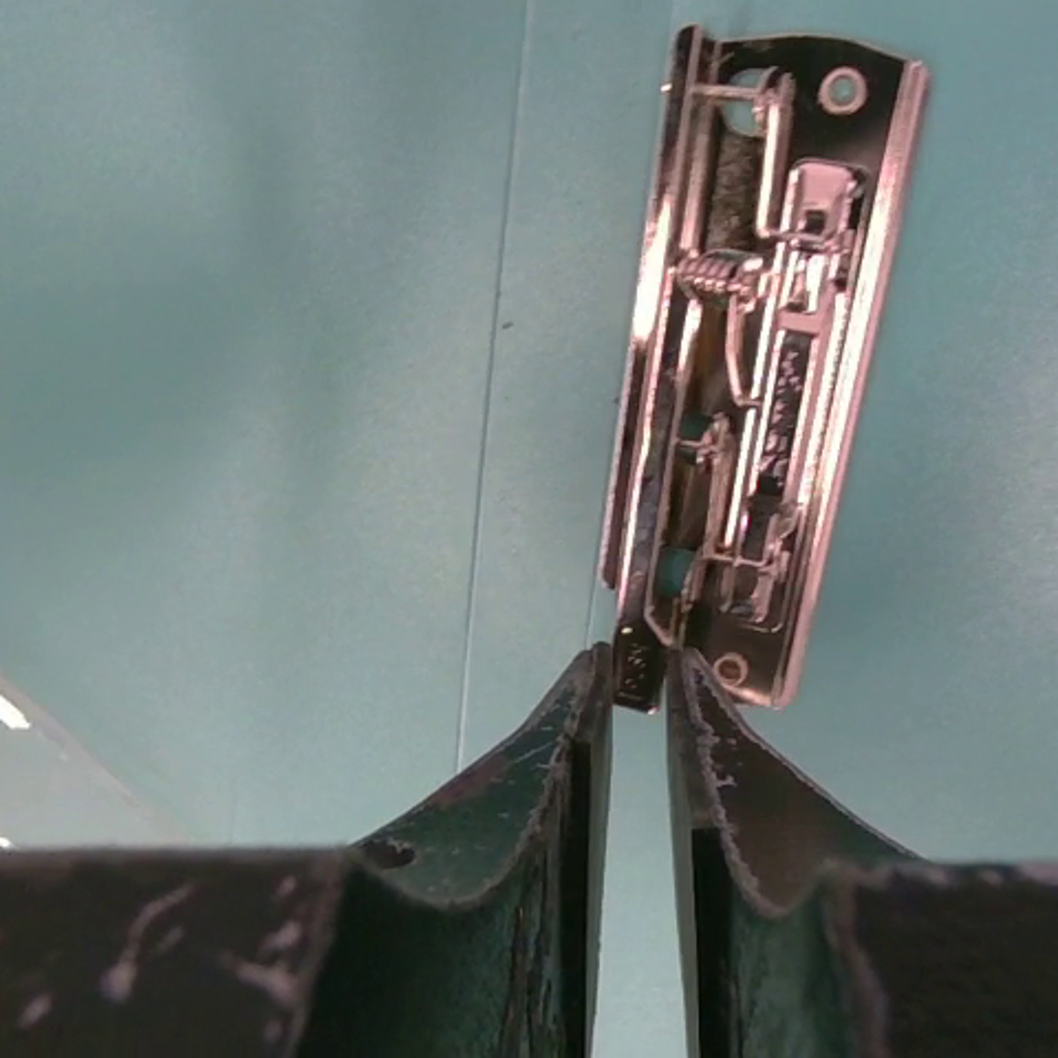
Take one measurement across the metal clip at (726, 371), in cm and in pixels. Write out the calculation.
Physical size ≈ 3.4 cm
Opposite edges: (630, 352), (857, 398)
Size in the image = sqrt((857 - 630)^2 + (398 - 352)^2) = 232 px
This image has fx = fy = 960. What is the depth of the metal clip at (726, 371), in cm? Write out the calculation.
Depth = focal length * physical size / size in the image = 960 * 3.4 / 232 = 14.1 cm
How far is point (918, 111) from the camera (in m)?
0.129
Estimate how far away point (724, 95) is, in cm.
13.0
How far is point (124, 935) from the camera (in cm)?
3.2
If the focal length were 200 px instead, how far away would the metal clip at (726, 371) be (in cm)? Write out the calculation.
Depth = focal length * physical size / size in the image = 200 * 3.4 / 232 = 2.9 cm
